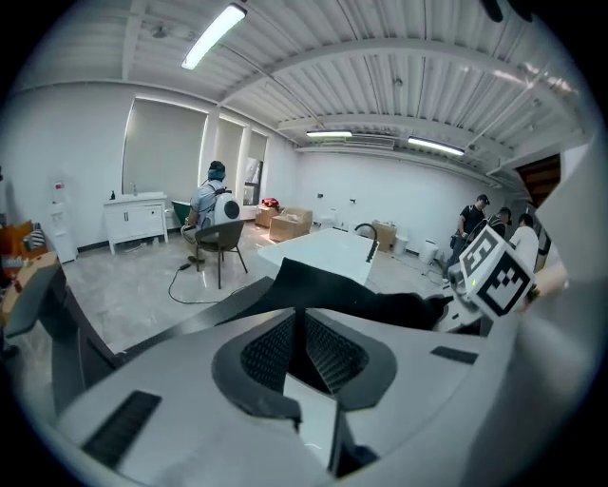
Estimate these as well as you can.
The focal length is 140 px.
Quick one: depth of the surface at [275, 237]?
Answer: 289 centimetres
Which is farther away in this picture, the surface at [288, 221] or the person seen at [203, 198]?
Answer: The surface at [288, 221]
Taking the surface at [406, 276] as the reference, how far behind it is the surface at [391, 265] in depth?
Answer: 39 centimetres
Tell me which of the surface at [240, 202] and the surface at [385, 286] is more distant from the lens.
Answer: The surface at [240, 202]
